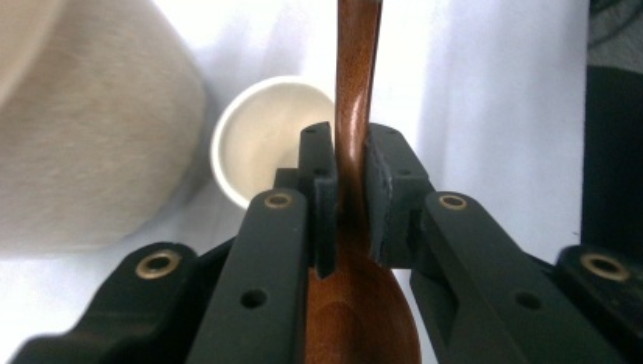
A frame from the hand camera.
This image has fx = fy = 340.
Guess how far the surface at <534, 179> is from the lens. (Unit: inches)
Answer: 7.3
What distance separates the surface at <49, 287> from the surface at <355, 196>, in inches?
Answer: 9.4
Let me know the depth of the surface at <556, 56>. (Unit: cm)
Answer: 20.2
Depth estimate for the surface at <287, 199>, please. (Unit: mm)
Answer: 82
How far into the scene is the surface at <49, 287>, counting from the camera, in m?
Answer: 0.227
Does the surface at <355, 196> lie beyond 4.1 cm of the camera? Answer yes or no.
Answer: Yes
